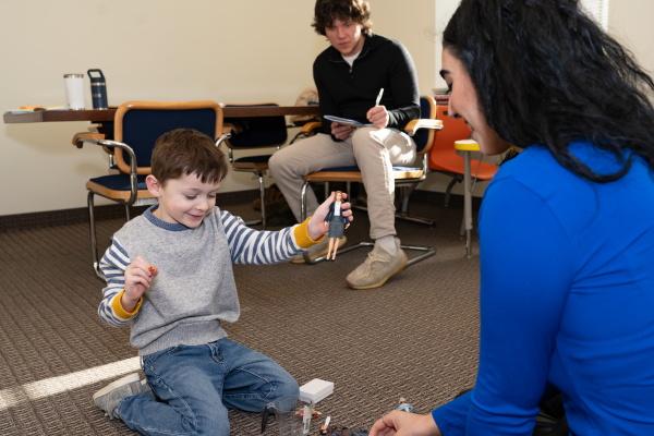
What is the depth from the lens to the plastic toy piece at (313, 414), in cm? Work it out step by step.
Edges: (298, 413), (321, 413)
Real span across the view ~ 5.6 cm
Span in the image = 321 - 298 = 23 px
Focal length ~ 570 px
Distance = focal length * real span / span in the image = 570 * 5.6 / 23 = 138.8 cm
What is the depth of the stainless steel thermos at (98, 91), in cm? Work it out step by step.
Edges: (95, 68), (101, 109)
Real span across the view ~ 19.0 cm
Span in the image = sqrt((101 - 95)**2 + (109 - 68)**2) = 41 px
Distance = focal length * real span / span in the image = 570 * 19.0 / 41 = 264.1 cm
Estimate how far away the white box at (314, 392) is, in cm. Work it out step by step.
Edges: (301, 400), (333, 382)
Real span across the view ~ 9.2 cm
Span in the image = sqrt((333 - 301)**2 + (400 - 382)**2) = 37 px
Distance = focal length * real span / span in the image = 570 * 9.2 / 37 = 141.7 cm
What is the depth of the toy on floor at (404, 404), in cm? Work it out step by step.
Edges: (398, 405), (416, 413)
Real span across the view ~ 3.9 cm
Span in the image = sqrt((416 - 398)**2 + (413 - 405)**2) = 20 px
Distance = focal length * real span / span in the image = 570 * 3.9 / 20 = 111.2 cm
